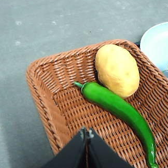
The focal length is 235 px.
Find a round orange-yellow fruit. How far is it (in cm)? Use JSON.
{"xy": [117, 70], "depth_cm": 36.0}
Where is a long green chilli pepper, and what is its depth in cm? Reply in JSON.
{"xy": [122, 111], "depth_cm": 35.1}
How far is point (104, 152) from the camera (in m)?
0.099
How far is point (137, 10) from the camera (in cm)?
60.5
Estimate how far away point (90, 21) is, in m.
0.569
